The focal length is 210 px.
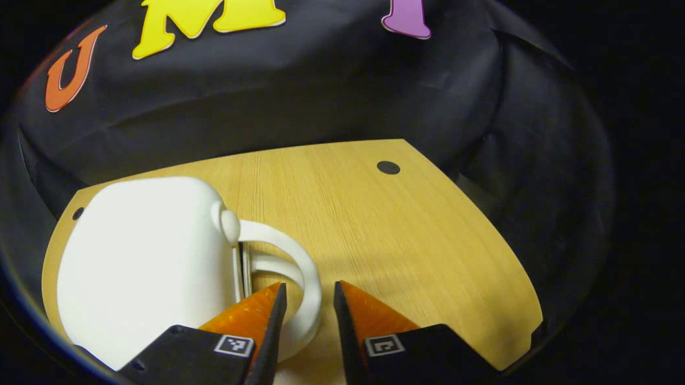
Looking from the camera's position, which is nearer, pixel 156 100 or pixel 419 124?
pixel 156 100

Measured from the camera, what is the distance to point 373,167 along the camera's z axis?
17.61 inches

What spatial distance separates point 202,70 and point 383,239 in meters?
0.500

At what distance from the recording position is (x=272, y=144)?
45.8 centimetres

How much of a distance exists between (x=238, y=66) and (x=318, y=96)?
0.191 metres

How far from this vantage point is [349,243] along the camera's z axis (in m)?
0.294

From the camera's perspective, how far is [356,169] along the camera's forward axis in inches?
17.21

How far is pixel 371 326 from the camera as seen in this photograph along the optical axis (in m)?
0.081

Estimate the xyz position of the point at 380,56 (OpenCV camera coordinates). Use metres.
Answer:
(0.102, -0.355, 0.374)

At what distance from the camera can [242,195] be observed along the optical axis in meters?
0.354

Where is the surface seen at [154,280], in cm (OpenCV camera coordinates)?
(-13.6, 7.4, 9.1)

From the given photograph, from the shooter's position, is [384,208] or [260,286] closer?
[260,286]

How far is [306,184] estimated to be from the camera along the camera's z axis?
0.389 meters

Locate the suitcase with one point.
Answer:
[146, 254]

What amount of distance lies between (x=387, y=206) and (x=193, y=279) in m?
0.316

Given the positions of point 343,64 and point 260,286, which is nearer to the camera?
point 260,286

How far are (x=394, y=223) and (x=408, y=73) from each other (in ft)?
1.355

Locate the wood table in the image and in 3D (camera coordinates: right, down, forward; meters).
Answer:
(420,242), at (0.125, 0.088, 0.302)

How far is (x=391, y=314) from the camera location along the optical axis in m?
0.092
